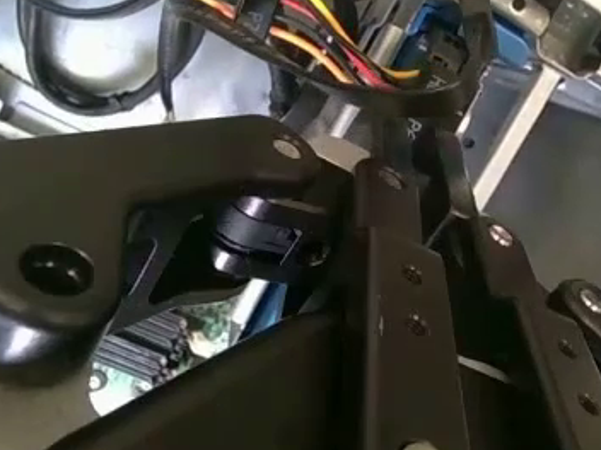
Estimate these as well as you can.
Operator: Distance between the spot at (376, 96) and the spot at (145, 5) please
Report lengths in mm. Use a full sentence.
Robot: The spot at (145, 5) lies at a distance from the spot at (376, 96) of about 160 millimeters.
Operator: What depth does the camera see the spot at (431, 353) at, in mm? Use a full sentence.
Robot: The spot at (431, 353) is at a depth of 79 millimeters.
Operator: Estimate depth: the spot at (198, 145). Report lengths in mm. Use a full sentence.
Robot: The spot at (198, 145) is at a depth of 101 millimeters.
Operator: Depth-wise, which is further back, the spot at (484, 16) or the spot at (359, 278)? Use a full sentence.
Robot: Comparing the spot at (484, 16) with the spot at (359, 278), the object at greater depth is the spot at (484, 16).
Operator: Taking depth into account, what's the distance between the spot at (359, 278) and the spot at (431, 353), in mm? Use a full sentence.
Robot: The direct distance between the spot at (359, 278) and the spot at (431, 353) works out to 16 millimeters.
Operator: Is the spot at (62, 115) farther from the camera than the spot at (376, 96), or is it the other way around? Use a full sentence.
Robot: Comparing the spot at (62, 115) with the spot at (376, 96), the object at greater depth is the spot at (62, 115).
Operator: how far the spot at (484, 16) from the spot at (62, 115)
Report lengths in mm. Use a full sentence.
Robot: The distance from the spot at (484, 16) to the spot at (62, 115) is 221 millimeters.
